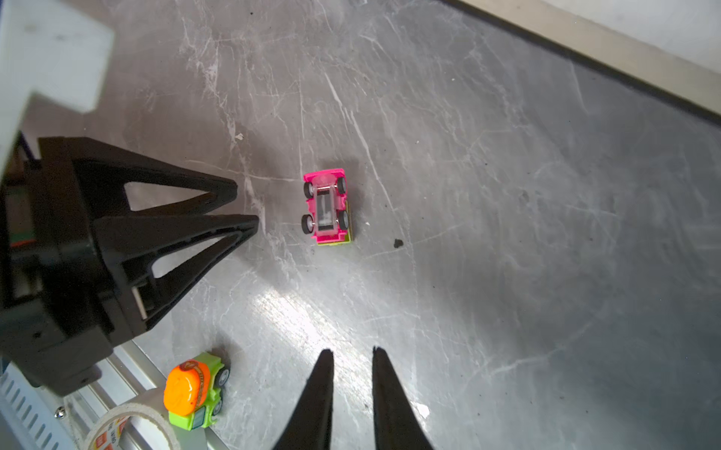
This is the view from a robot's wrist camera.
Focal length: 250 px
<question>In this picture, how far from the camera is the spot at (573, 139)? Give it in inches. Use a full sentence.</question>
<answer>The estimated depth of the spot at (573, 139) from the camera is 6.9 inches.</answer>
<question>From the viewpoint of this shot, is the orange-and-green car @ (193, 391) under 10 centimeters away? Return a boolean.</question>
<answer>false</answer>
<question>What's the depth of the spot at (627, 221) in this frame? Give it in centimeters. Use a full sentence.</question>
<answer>The spot at (627, 221) appears at a camera distance of 16.4 centimeters.</answer>
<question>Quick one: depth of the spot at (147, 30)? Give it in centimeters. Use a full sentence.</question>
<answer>Relative to the camera, the spot at (147, 30) sits at a depth of 26.0 centimeters.</answer>
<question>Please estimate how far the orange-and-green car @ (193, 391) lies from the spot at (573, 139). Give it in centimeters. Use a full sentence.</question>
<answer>The straight-line distance between the orange-and-green car @ (193, 391) and the spot at (573, 139) is 30.9 centimeters.</answer>
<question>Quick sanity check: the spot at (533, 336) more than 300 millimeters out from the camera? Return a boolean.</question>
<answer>false</answer>
